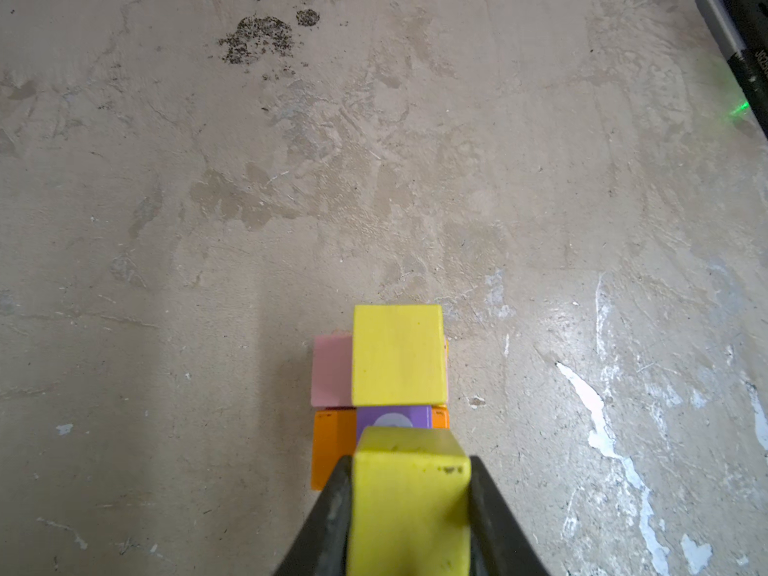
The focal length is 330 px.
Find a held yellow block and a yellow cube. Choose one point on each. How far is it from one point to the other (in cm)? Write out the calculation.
Held yellow block: pixel (408, 513), depth ≈ 8.0 cm
Yellow cube: pixel (399, 356), depth ≈ 10.4 cm
Difference across the image ≈ 3.1 cm
Depth difference = 10.4 − 8.0 = 2.4 cm
Total distance = √(difference across the image² + depth difference²) = √(3.1² + 2.4²) = 3.9 cm
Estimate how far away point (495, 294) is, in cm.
20.5
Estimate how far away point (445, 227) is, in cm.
21.7
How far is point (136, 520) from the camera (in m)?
0.167
